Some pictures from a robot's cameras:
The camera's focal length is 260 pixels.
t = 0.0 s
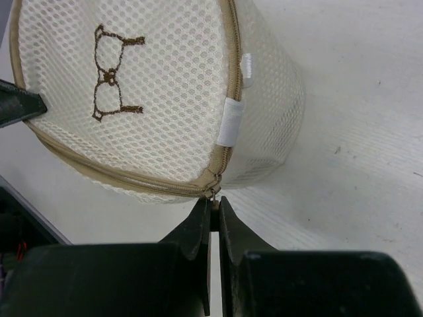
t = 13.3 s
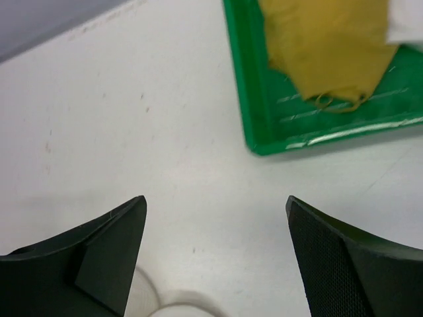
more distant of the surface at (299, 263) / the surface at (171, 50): surface at (171, 50)
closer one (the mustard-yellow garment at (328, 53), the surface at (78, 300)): surface at (78, 300)
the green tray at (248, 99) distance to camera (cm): 28.7
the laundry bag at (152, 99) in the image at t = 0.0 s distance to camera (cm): 13.9
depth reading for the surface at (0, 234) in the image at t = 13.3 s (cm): 59.9
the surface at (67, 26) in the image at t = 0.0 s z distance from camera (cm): 15.4
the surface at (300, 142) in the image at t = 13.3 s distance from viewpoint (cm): 25.9
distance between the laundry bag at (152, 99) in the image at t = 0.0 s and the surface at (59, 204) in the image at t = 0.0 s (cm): 35.6
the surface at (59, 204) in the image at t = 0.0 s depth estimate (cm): 40.6
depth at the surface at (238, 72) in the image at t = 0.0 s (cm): 12.2
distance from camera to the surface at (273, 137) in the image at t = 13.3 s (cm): 32.4
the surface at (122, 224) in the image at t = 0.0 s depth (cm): 34.3
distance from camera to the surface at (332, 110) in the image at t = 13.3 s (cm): 29.9
